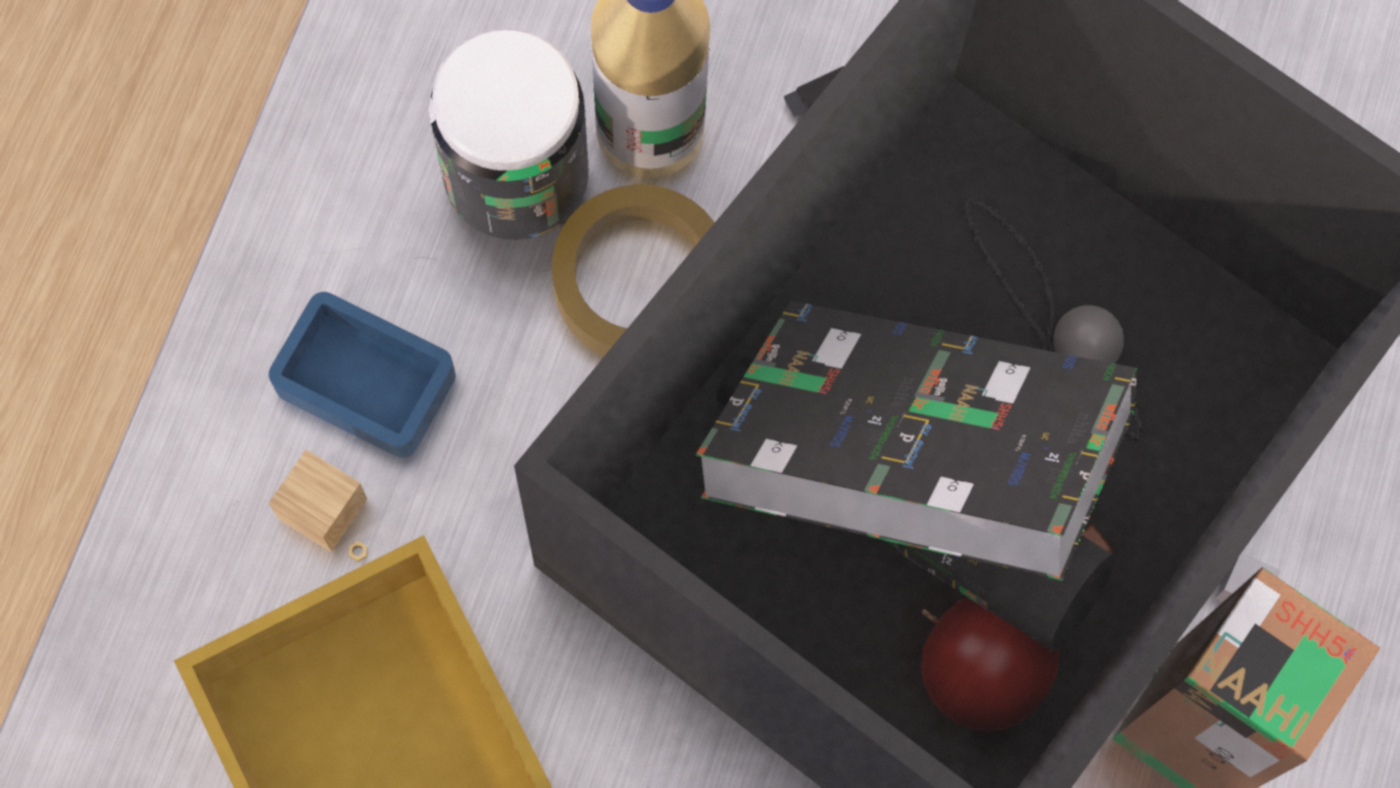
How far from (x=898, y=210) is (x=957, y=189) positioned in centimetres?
3.8

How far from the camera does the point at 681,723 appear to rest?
1.342 m

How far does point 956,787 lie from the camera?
1115 mm

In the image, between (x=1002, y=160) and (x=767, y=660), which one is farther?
(x=1002, y=160)

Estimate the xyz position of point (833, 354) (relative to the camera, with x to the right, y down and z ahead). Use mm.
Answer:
(71, -21, 1292)

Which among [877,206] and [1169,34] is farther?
[877,206]

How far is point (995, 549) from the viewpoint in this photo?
3.935ft

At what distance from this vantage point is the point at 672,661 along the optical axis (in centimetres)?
131.7

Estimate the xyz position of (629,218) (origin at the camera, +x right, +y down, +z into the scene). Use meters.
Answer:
(-0.042, -0.103, 1.423)

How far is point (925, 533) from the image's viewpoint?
1212mm

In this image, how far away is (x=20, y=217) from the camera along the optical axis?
7.305 ft

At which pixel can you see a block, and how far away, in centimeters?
(318, 500), 133.6 centimeters

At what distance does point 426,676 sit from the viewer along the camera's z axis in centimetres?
134.3

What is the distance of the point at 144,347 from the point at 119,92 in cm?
25.4

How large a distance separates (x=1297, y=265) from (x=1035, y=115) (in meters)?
0.178

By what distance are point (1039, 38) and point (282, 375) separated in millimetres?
466

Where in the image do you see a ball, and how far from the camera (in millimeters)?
[1089,334], 1368 millimeters

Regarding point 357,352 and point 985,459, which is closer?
point 985,459

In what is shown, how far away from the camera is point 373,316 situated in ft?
4.524
